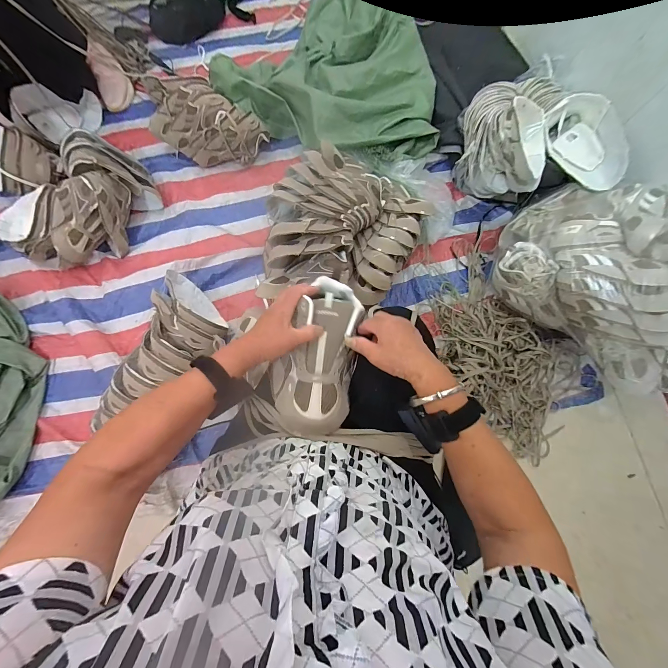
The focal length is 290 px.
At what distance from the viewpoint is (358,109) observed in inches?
35.02

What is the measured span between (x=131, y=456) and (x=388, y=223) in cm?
73.7

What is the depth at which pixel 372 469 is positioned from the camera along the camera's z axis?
382mm

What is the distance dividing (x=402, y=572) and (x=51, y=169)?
1332 millimetres

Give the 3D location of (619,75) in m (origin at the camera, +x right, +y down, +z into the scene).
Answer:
(0.820, -0.743, 0.841)

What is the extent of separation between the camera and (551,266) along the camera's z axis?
28.91 inches

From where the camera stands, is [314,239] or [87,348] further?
[87,348]

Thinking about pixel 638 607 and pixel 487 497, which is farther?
pixel 638 607

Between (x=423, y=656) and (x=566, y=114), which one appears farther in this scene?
(x=566, y=114)

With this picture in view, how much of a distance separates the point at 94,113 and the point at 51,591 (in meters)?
1.395

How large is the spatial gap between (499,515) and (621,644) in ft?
3.204

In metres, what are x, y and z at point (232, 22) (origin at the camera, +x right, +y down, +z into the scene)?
(-0.403, -1.242, 1.168)

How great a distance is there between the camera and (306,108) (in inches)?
34.65

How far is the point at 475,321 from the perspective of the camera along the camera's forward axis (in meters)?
0.854

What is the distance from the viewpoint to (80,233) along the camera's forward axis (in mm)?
803

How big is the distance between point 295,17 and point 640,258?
1446mm

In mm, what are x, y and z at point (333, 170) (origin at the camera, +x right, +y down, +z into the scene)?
(-2, -391, 702)

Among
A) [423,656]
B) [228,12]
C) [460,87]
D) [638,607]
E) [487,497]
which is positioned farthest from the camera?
[228,12]

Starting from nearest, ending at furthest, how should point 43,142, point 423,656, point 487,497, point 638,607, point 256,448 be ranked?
point 423,656, point 487,497, point 256,448, point 638,607, point 43,142

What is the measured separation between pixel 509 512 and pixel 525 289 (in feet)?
2.200

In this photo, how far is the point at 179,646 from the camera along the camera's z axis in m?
0.146

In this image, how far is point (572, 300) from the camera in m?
0.721

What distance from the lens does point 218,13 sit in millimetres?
1131
